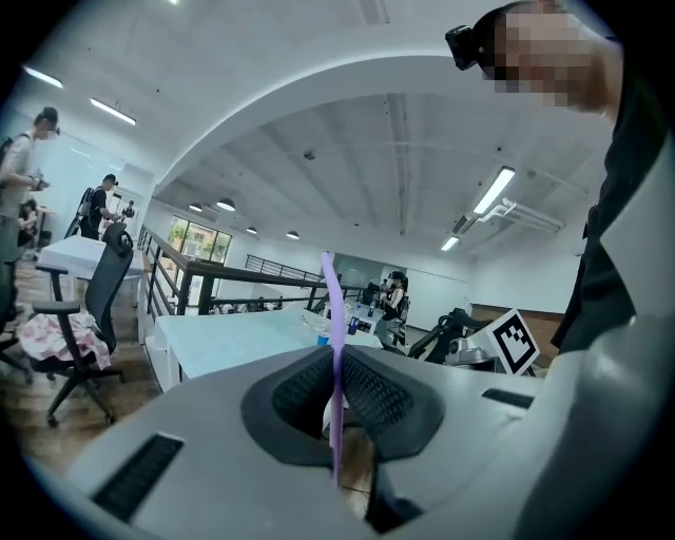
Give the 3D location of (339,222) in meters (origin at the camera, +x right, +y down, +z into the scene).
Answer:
(0.118, -1.812, 6.306)

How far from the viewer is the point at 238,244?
6.708m

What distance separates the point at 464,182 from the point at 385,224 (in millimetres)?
3296

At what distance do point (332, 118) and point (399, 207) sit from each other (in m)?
2.801

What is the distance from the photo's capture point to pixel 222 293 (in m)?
5.960

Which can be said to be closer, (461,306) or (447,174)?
(447,174)

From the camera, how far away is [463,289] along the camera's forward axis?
4924mm

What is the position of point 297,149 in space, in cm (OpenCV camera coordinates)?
(-85.2, -263.1, 304.7)

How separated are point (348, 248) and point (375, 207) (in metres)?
1.971

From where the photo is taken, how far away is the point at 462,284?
4.958 m

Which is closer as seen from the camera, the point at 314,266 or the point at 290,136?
the point at 290,136

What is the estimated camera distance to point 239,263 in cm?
659.0

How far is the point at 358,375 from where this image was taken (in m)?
0.085

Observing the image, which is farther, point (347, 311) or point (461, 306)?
point (461, 306)

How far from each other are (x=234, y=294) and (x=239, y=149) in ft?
18.195

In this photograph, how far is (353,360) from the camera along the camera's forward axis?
91mm

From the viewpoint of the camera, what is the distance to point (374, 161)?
2950 mm

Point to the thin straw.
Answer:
(331,295)
